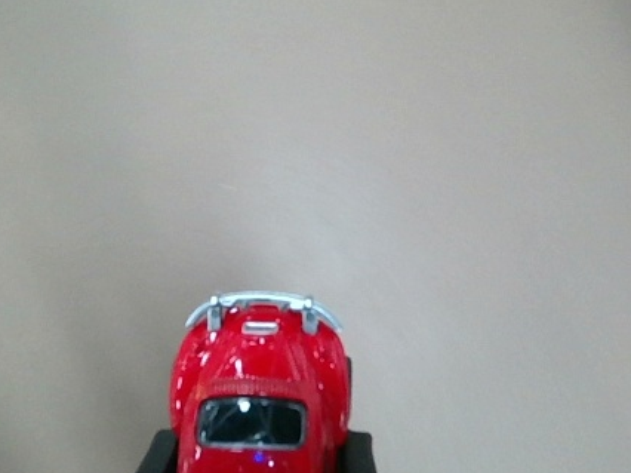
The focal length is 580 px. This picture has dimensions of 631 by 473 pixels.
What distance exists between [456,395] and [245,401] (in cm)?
24.1

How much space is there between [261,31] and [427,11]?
10.2 cm

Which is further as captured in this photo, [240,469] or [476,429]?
[476,429]

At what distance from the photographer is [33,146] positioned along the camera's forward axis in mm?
336

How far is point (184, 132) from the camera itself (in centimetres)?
34.2

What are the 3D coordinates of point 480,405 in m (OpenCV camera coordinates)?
(0.097, 0.100, 0.336)

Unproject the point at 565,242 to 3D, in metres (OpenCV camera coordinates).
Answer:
(0.151, 0.004, 0.348)

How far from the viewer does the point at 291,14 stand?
1.155 ft

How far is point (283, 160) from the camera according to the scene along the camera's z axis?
343 mm

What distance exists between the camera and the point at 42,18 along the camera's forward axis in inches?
13.51

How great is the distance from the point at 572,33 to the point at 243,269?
0.25 metres

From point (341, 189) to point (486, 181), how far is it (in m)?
0.09

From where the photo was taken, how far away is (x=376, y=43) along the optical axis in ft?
1.16

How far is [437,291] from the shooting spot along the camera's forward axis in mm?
341

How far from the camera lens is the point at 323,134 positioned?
0.35 meters

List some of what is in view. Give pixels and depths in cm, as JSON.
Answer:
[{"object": "red beetle toy", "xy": [256, 383], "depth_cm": 12.5}]

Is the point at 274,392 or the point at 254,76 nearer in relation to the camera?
the point at 274,392

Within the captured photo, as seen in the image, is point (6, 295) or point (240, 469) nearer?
point (240, 469)
